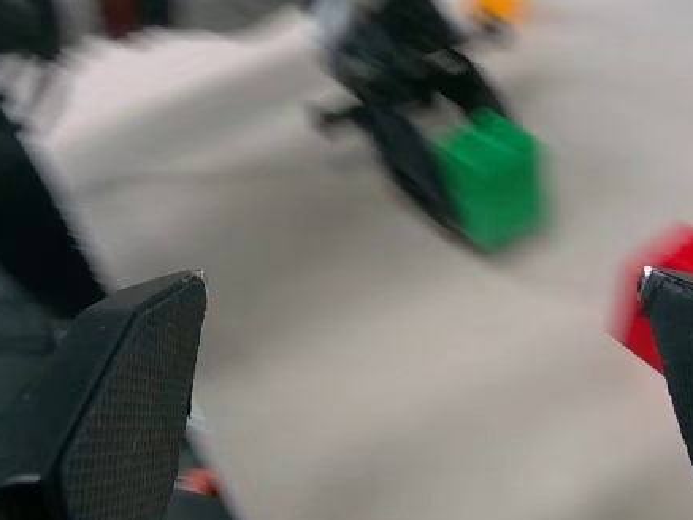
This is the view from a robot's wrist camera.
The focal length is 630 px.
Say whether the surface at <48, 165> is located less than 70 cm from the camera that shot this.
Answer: yep
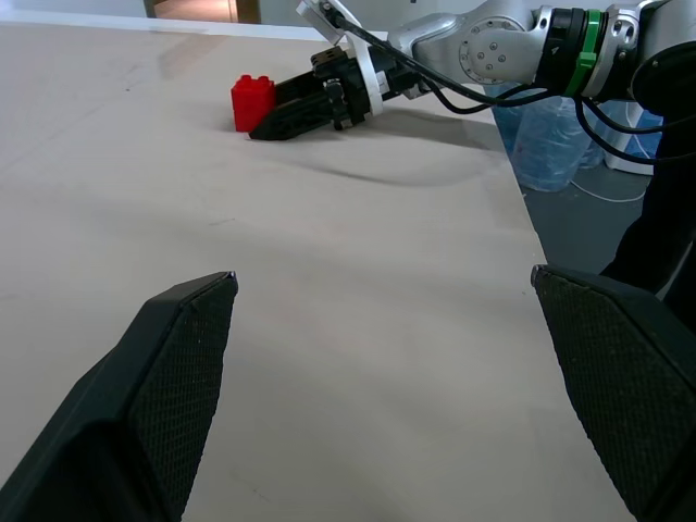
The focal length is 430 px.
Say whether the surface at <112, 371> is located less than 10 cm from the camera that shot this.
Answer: yep
